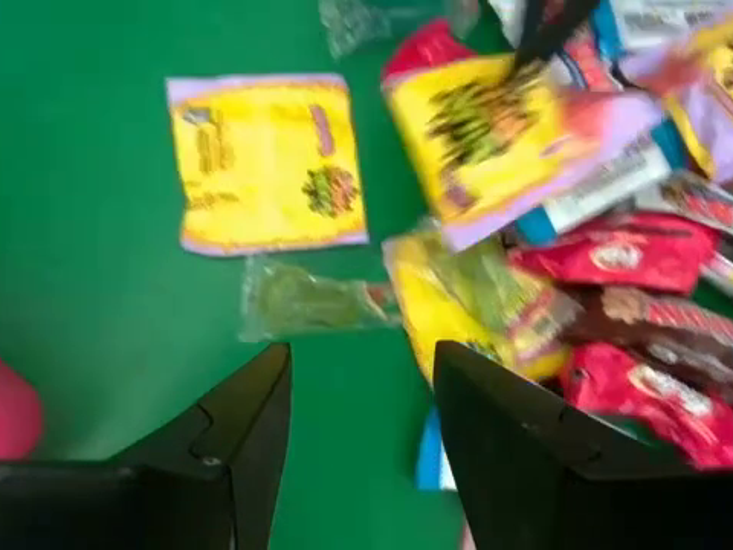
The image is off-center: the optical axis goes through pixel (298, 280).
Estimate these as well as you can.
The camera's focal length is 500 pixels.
> Provide the 3D position vector of the red candy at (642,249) in the camera's frame, axes x right, y down, z forward, in millimetres.
(141, -12, 202)
> Where in 3D space is the yellow packet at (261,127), relative to the camera? Use the camera axes x right, y down, z forward and give the answer in millimetres.
(-16, -66, 215)
